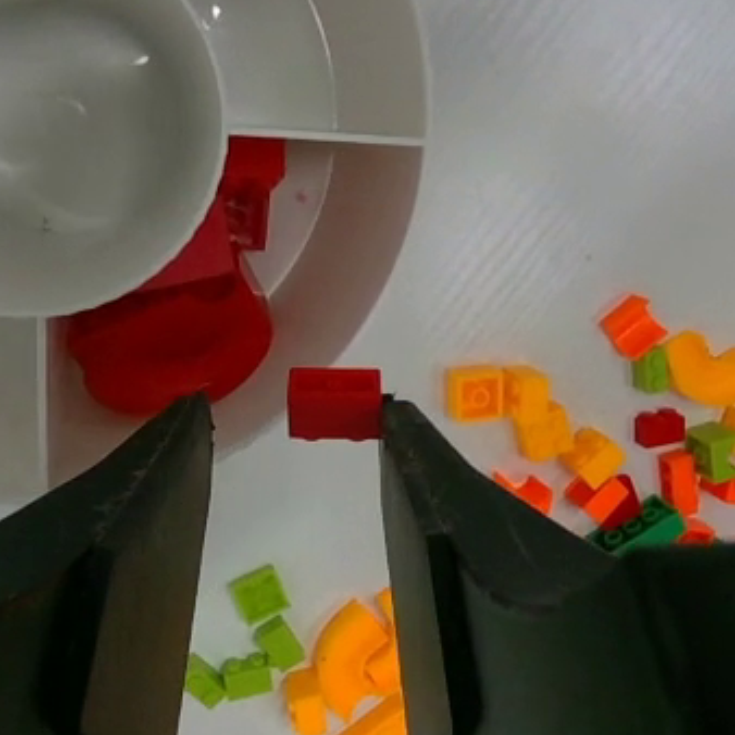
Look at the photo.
end effector lateral offset to the small red plastic brick at pixel (333, 405): 0.7 cm right.
the small red plastic brick at pixel (333, 405) range from camera: 14.3 cm.
